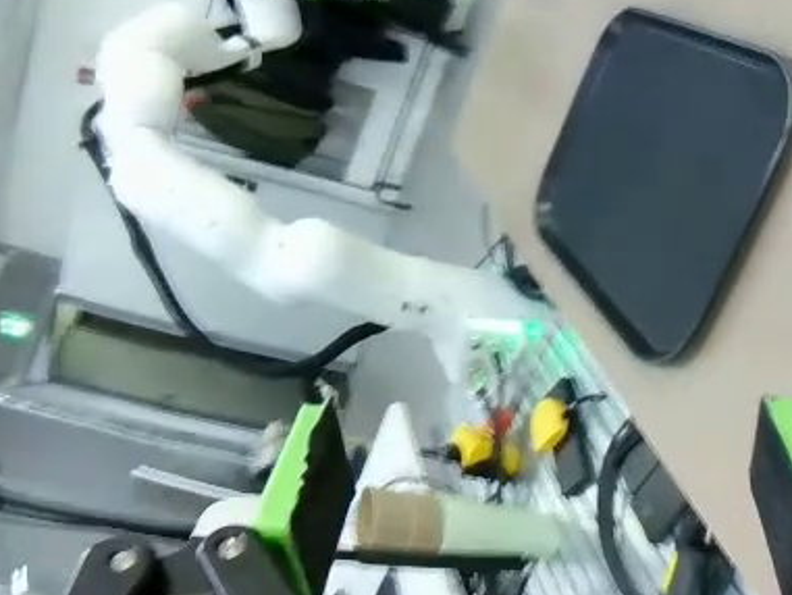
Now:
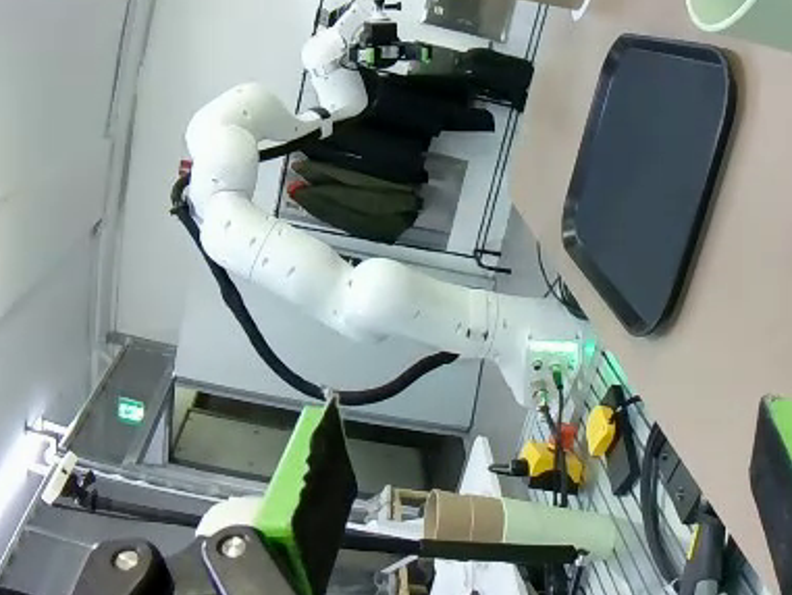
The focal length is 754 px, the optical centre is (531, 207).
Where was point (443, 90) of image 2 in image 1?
[359, 17]
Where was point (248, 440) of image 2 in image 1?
[127, 359]
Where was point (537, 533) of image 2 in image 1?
[483, 540]
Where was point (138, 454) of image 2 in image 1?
[20, 374]
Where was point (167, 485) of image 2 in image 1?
[51, 410]
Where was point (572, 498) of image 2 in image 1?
[507, 489]
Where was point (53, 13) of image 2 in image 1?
out of view
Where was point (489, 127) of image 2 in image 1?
[400, 59]
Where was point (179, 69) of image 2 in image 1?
out of view
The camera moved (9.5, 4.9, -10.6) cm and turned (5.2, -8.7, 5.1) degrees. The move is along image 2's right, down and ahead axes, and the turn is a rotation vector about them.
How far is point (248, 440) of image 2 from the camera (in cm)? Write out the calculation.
Match in image 1: (127, 359)
Lens distortion: too large to triangulate
Estimated depth ≈ 489.4 cm
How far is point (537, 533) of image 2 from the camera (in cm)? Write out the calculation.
Match in image 1: (483, 540)
Lens distortion: too large to triangulate
Estimated depth ≈ 91.3 cm
